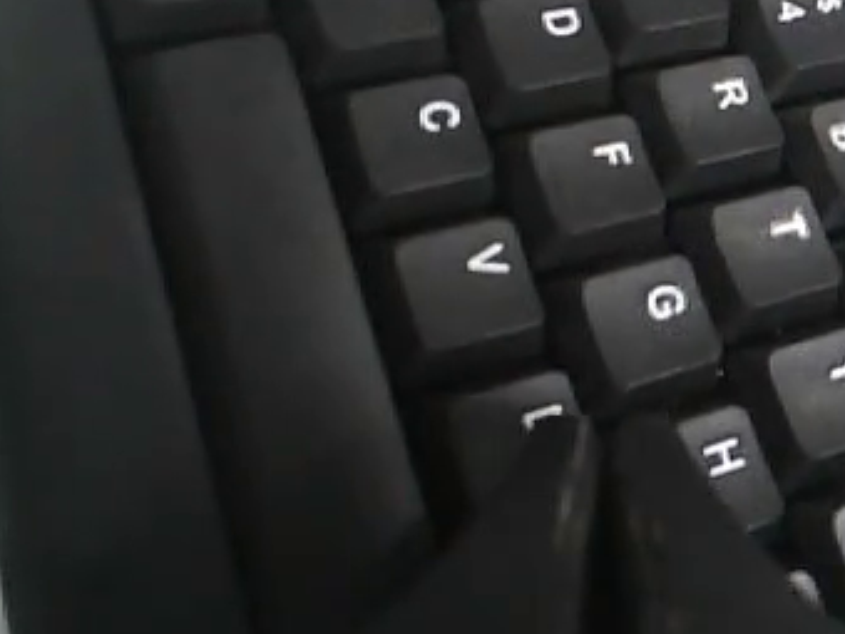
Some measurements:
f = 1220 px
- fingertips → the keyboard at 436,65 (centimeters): 6.4
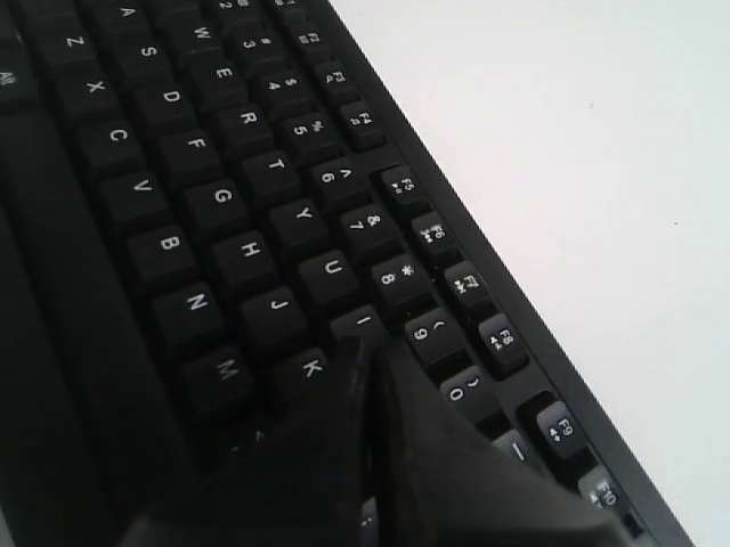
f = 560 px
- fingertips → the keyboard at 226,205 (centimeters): 7.4
